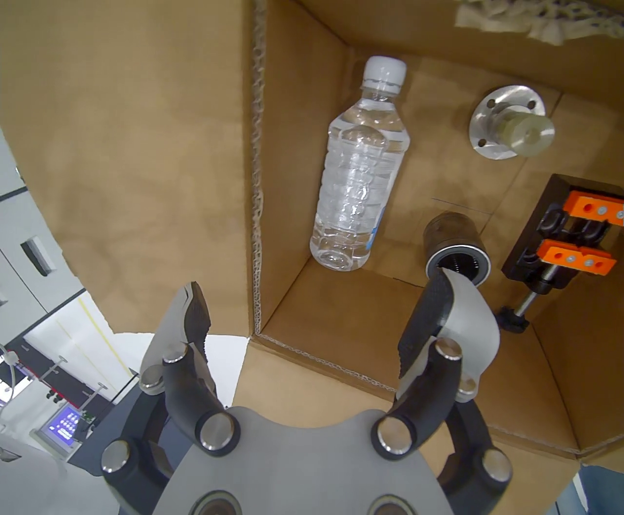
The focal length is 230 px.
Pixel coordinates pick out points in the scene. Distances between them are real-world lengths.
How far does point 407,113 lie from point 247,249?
191mm

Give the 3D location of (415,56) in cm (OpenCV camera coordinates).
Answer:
(9.0, -17.4, 18.5)

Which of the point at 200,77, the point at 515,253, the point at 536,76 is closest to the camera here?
the point at 200,77

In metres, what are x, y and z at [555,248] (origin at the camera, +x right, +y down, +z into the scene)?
(0.204, -0.013, 0.185)

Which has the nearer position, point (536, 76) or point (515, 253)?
point (536, 76)

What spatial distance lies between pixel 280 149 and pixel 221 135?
42 millimetres

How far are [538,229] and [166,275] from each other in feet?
1.045

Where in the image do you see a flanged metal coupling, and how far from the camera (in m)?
(506, 127), 0.156 m

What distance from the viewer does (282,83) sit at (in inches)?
5.09

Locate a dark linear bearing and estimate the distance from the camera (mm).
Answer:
[455, 248], 200 mm

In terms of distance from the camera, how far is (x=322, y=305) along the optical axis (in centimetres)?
25.8

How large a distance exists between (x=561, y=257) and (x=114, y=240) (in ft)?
1.148

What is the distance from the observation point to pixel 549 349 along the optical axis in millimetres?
238

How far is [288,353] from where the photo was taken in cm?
21.1

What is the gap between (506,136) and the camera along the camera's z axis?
0.516 ft

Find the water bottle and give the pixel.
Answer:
(359, 194)

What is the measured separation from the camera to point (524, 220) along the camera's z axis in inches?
8.83

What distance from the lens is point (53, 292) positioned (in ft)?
2.008

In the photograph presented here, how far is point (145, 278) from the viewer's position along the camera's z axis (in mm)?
186

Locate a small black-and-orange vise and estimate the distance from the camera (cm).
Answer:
[565, 230], 19.1 cm
